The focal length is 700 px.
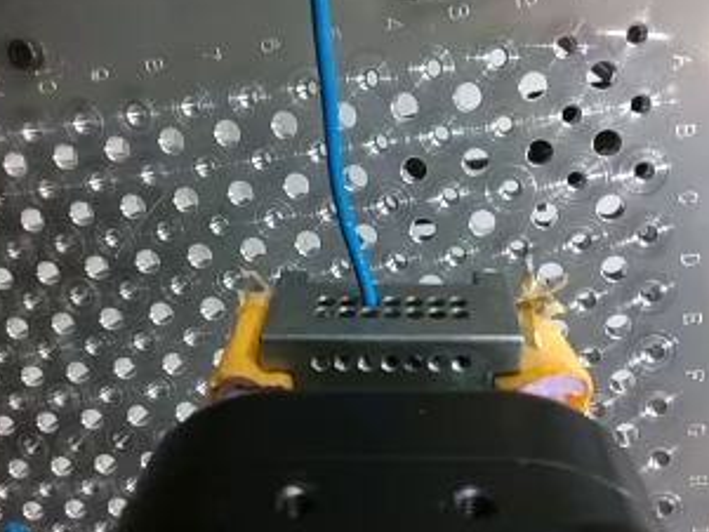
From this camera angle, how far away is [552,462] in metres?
0.076

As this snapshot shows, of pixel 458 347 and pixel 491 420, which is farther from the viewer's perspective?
pixel 458 347

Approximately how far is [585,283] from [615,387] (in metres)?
0.039

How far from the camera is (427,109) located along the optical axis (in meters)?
0.223

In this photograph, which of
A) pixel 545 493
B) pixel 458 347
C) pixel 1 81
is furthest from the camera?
pixel 1 81

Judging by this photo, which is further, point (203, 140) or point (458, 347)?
point (203, 140)

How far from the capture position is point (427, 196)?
23.1 centimetres

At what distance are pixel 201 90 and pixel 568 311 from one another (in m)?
0.142

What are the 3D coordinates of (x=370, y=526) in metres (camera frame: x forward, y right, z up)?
(0.070, 0.002, -0.026)

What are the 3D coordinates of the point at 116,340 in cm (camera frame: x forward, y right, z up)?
(27.1, -9.0, -2.8)

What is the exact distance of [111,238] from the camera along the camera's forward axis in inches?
10.23

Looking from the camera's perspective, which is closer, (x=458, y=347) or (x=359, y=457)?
(x=359, y=457)

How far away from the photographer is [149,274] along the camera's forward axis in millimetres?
261

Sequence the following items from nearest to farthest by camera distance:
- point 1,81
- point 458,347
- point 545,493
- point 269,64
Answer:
point 545,493
point 458,347
point 269,64
point 1,81

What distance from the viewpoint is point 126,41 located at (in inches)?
9.33

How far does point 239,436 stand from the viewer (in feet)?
0.269

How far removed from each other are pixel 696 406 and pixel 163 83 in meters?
0.208

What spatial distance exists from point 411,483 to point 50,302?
23.2 centimetres

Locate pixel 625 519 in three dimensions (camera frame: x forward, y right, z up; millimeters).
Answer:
(70, 28, -26)

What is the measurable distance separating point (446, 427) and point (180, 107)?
7.35 inches

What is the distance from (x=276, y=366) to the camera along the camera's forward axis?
12.0 cm

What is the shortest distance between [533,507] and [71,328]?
23.9 centimetres

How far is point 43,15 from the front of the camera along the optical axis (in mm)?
240
